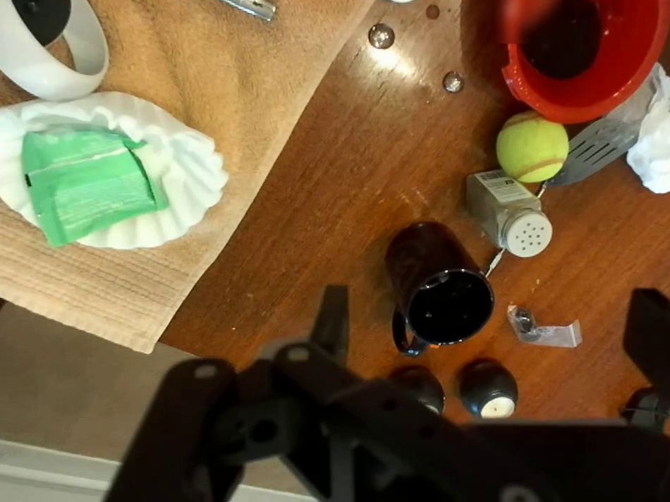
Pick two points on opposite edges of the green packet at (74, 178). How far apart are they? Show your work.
Actual size ≈ 8.4 cm
Endpoints: (29, 195), (137, 156)
Size in the image = √((137 - 29)² + (195 - 156)²) = 115 px
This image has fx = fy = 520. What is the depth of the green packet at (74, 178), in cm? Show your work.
Distance = focal length · actual size / size in the image = 520 · 8.4 / 115 = 38.0 cm
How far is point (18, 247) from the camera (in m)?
0.446
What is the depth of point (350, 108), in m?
0.455
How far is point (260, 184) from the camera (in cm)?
46.8
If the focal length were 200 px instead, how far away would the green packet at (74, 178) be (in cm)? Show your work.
Distance = focal length · actual size / size in the image = 200 · 8.4 / 115 = 14.6 cm
